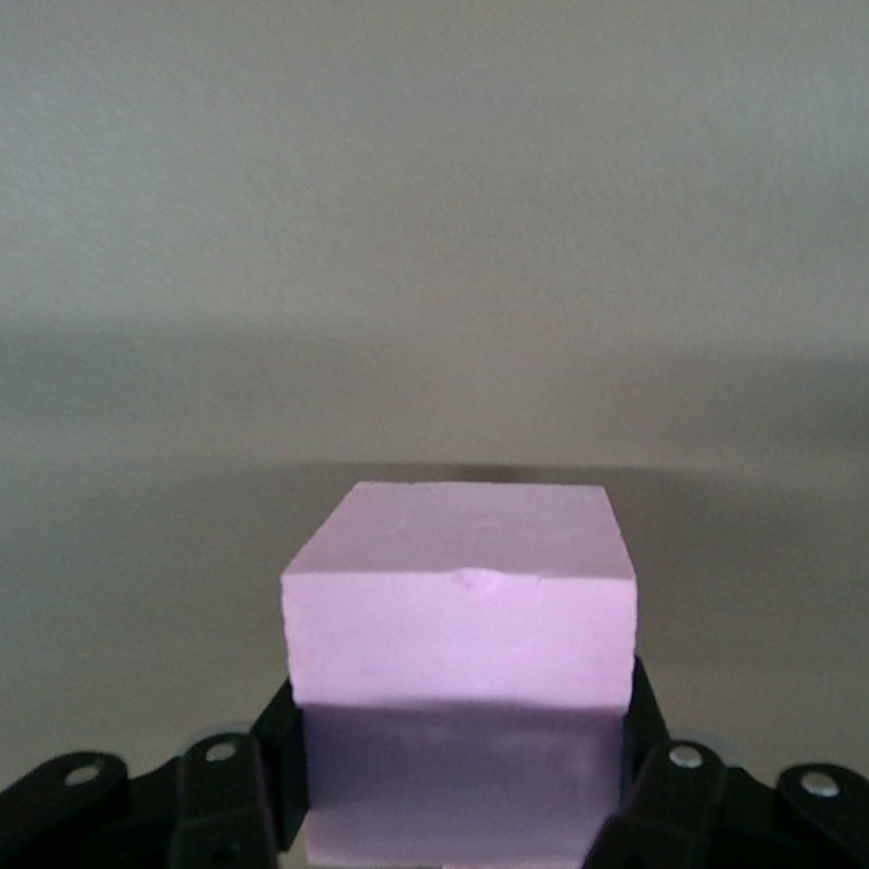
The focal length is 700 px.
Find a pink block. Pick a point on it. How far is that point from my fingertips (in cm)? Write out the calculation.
Where the fingertips would meet: pixel (472, 707), depth ≈ 16.4 cm
Pink block: pixel (460, 614), depth ≈ 11.9 cm
Forward = object depth - fingertip depth = 11.9 - 16.4 = -4.5 cm
Right of the fingertips ≈ 0.1 cm
Down from the fingertips ≈ -3.3 cm
Total distance = sqrt(forward^2 + right^2 + down^2) = sqrt((-4.5)^2 + 0.1^2 + (-3.3)^2) = 5.6 cm
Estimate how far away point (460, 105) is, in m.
0.203
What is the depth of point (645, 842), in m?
0.086
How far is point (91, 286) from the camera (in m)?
0.211
